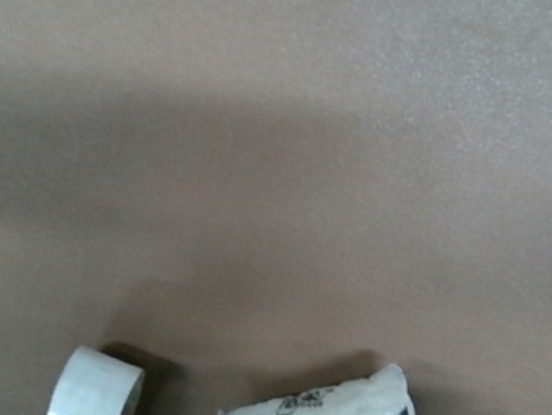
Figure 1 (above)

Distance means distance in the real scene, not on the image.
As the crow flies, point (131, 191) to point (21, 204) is 1.2 in.
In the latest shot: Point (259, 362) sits 6.2 in from the camera.
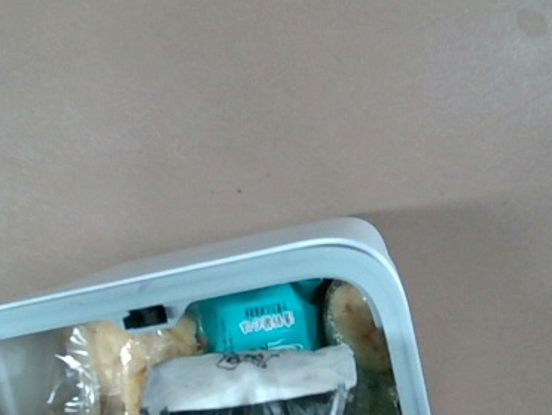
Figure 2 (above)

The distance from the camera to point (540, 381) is 10.4 in.
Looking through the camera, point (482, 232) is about 10.3 in away.
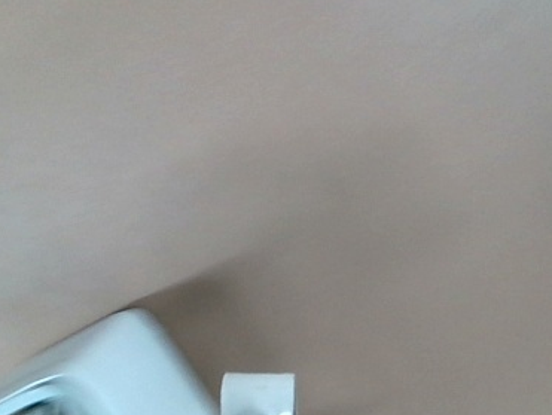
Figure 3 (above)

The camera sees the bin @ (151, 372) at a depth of 15.9 in.
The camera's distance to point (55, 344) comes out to 18.2 in.
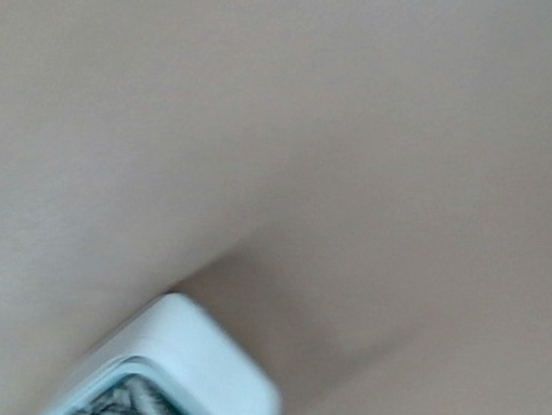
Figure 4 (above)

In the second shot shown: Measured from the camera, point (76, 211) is 11.7 in away.
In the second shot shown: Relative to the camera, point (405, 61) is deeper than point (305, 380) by 4.7 in.
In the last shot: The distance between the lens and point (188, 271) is 18.9 in.
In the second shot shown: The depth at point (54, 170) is 11.7 in.
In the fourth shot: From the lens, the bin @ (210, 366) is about 16.7 in away.
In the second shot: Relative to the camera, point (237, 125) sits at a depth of 11.0 in.
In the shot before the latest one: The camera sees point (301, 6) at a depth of 14.4 in.
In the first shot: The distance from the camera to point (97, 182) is 6.0 in.
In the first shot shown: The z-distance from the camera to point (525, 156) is 5.6 in.
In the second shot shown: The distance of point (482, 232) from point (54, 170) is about 8.4 in.
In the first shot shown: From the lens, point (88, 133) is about 5.9 in away.
